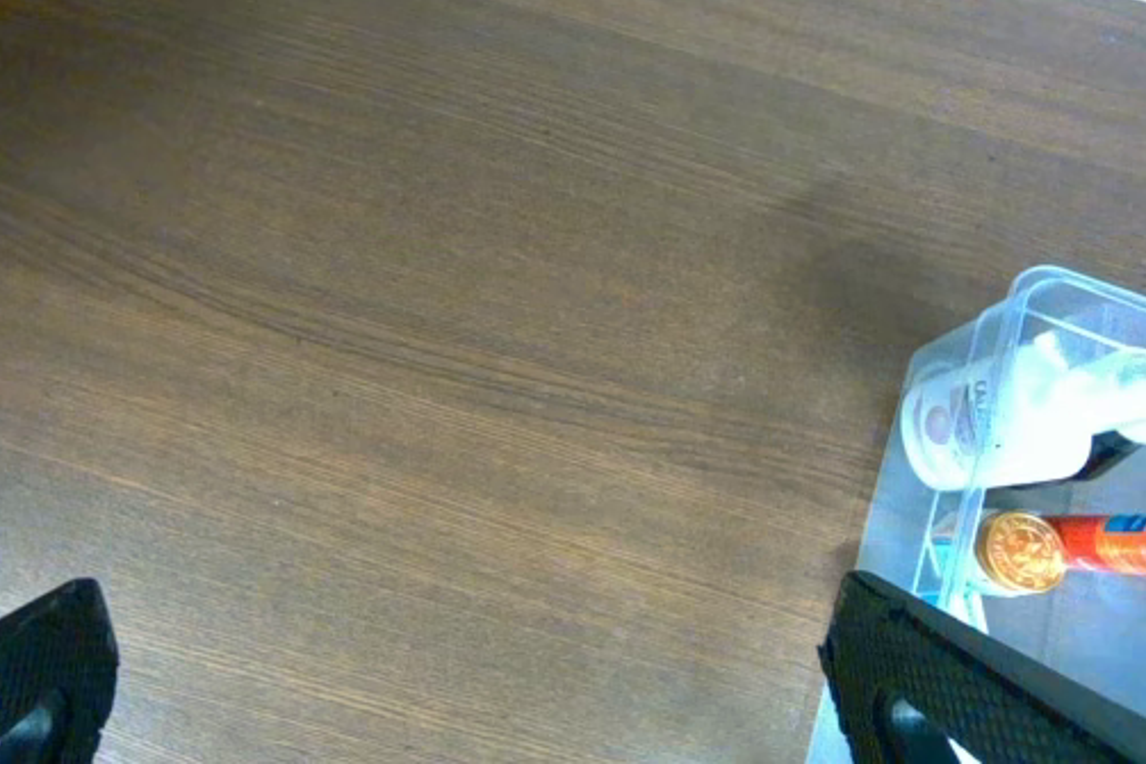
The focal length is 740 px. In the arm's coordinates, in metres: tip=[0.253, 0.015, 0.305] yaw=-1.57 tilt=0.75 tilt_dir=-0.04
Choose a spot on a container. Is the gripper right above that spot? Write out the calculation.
Container: pixel (1065, 377)
Where the gripper would land: (450, 586)
Offset right in the image ≈ 0.272 m
Offset up in the image ≈ 0.093 m
Image right, in the arm's axes = (cos(yaw), sin(yaw)) = (cos(-1.57), sin(-1.57)) = (0.001, -1.000)
Image up, in the arm's axes = (-sin(yaw), cos(yaw)) = (1.000, 0.001)
Move = offset right · image right + offset up · image up = 0.272 · (0.001, -1.000) + 0.093 · (1.000, 0.001) = (0.093, -0.272) m
New position = tip + move = (0.253, 0.015) + (0.093, -0.272) = (0.346, -0.257) m
Distance to move = √(0.093² + (-0.272)²) = 0.287 m
Lined up (within 0.02 m)? 0.287 ≥ 0.02, so no
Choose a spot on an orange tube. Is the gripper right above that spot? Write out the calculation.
Orange tube: pixel (1138, 546)
Where the gripper would land: (450, 586)
Offset right in the image ≈ 0.311 m
Offset up in the image ≈ 0.021 m
Image right, in the arm's axes = (cos(yaw), sin(yaw)) = (cos(-1.57), sin(-1.57)) = (0.001, -1.000)
Image up, in the arm's axes = (-sin(yaw), cos(yaw)) = (1.000, 0.001)
Move = offset right · image right + offset up · image up = 0.311 · (0.001, -1.000) + 0.021 · (1.000, 0.001) = (0.021, -0.311) m
New position = tip + move = (0.253, 0.015) + (0.021, -0.311) = (0.274, -0.296) m
Distance to move = √(0.021² + (-0.311)²) = 0.312 m
Lined up (within 0.02 m)? 0.312 ≥ 0.02, so no
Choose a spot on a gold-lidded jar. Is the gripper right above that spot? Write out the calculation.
Gold-lidded jar: pixel (1019, 546)
Where the gripper would land: (450, 586)
Offset right in the image ≈ 0.283 m
Offset up in the image ≈ 0.022 m
Image right, in the arm's axes = (cos(yaw), sin(yaw)) = (cos(-1.57), sin(-1.57)) = (0.001, -1.000)
Image up, in the arm's axes = (-sin(yaw), cos(yaw)) = (1.000, 0.001)
Move = offset right · image right + offset up · image up = 0.283 · (0.001, -1.000) + 0.022 · (1.000, 0.001) = (0.022, -0.283) m
New position = tip + move = (0.253, 0.015) + (0.022, -0.283) = (0.275, -0.268) m
Distance to move = √(0.022² + (-0.283)²) = 0.284 m
Lined up (within 0.02 m)? 0.284 ≥ 0.02, so no
